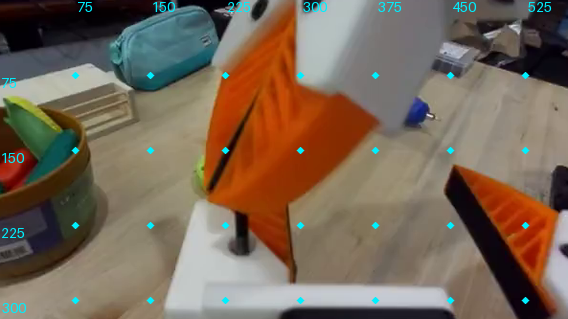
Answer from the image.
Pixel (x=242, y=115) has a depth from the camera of 15 centimetres.
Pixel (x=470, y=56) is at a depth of 79 centimetres.
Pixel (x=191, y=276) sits 11 centimetres from the camera.
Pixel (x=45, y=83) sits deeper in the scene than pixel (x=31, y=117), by 16 centimetres.
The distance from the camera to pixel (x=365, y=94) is 11 centimetres.
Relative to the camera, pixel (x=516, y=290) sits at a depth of 9 centimetres.
